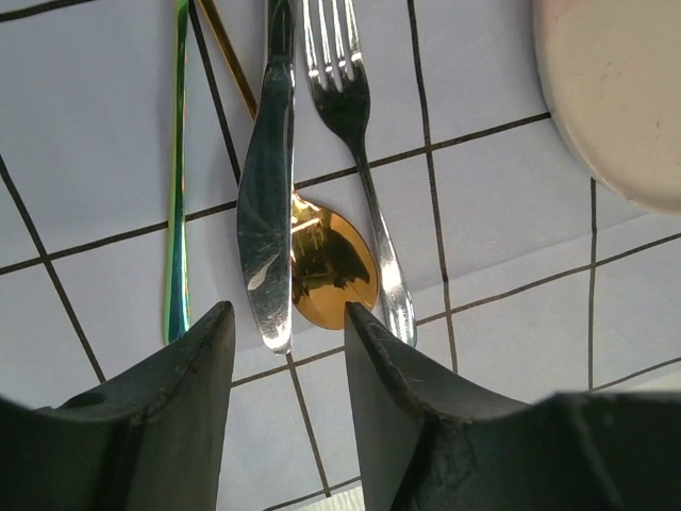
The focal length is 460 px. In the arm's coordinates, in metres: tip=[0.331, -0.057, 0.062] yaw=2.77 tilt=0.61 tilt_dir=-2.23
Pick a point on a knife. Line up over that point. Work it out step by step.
Knife: pixel (264, 186)
Where the gripper would land: (270, 271)
Offset right in the picture ~ -0.002 m
Offset up in the picture ~ 0.035 m
Picture right, in the arm's axes = (cos(yaw), sin(yaw)) = (cos(2.77), sin(2.77)) = (-0.932, 0.363)
Picture up, in the arm's axes = (-sin(yaw), cos(yaw)) = (-0.363, -0.932)
Move = offset right * picture right + offset up * picture up = -0.002 * (-0.932, 0.363) + 0.035 * (-0.363, -0.932) = (-0.011, -0.033) m
Goal = tip + move = (0.331, -0.057) + (-0.011, -0.033) = (0.320, -0.090) m
Distance to move = sqrt((-0.011)**2 + (-0.033)**2) = 0.035 m
Already lined up (within 0.02 m)? 0.035 >= 0.02, so no
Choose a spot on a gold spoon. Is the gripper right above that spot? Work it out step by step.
Gold spoon: pixel (333, 265)
Where the gripper would land: (270, 271)
Offset right in the picture ~ 0.026 m
Offset up in the picture ~ 0.002 m
Picture right, in the arm's axes = (cos(yaw), sin(yaw)) = (cos(2.77), sin(2.77)) = (-0.932, 0.363)
Picture up, in the arm's axes = (-sin(yaw), cos(yaw)) = (-0.363, -0.932)
Move = offset right * picture right + offset up * picture up = 0.026 * (-0.932, 0.363) + 0.002 * (-0.363, -0.932) = (-0.025, 0.008) m
Goal = tip + move = (0.331, -0.057) + (-0.025, 0.008) = (0.306, -0.049) m
Distance to move = sqrt((-0.025)**2 + 0.008**2) = 0.026 m
Lined up (within 0.02 m)? 0.026 >= 0.02, so no
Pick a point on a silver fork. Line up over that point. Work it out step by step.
Silver fork: pixel (343, 103)
Where the gripper would land: (270, 271)
Offset right in the picture ~ 0.031 m
Offset up in the picture ~ 0.066 m
Picture right, in the arm's axes = (cos(yaw), sin(yaw)) = (cos(2.77), sin(2.77)) = (-0.932, 0.363)
Picture up, in the arm's axes = (-sin(yaw), cos(yaw)) = (-0.363, -0.932)
Move = offset right * picture right + offset up * picture up = 0.031 * (-0.932, 0.363) + 0.066 * (-0.363, -0.932) = (-0.053, -0.050) m
Goal = tip + move = (0.331, -0.057) + (-0.053, -0.050) = (0.278, -0.107) m
Distance to move = sqrt((-0.053)**2 + (-0.050)**2) = 0.073 m
Already lined up (within 0.02 m)? 0.073 >= 0.02, so no
